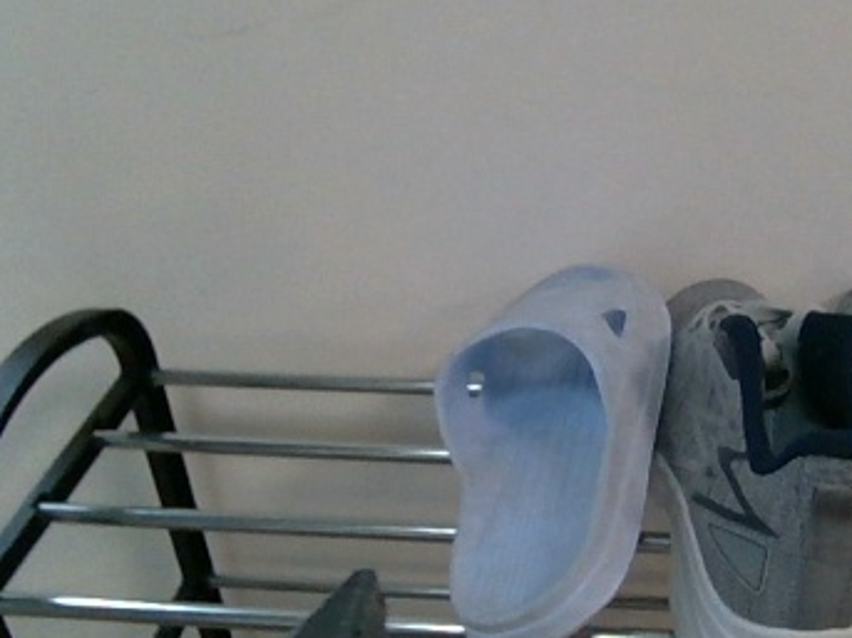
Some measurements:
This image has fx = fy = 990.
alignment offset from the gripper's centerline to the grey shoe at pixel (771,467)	2 in to the right / 5 in down
